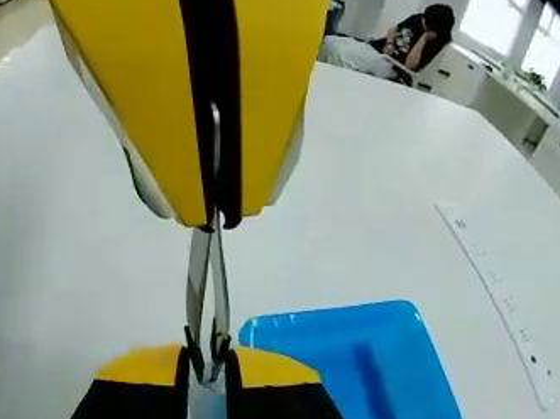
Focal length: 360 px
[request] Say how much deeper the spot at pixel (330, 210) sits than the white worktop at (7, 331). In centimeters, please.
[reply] 19.6 cm
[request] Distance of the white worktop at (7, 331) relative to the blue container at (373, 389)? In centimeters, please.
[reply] 24.1 cm
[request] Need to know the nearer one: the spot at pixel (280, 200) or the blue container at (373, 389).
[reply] The blue container at (373, 389)
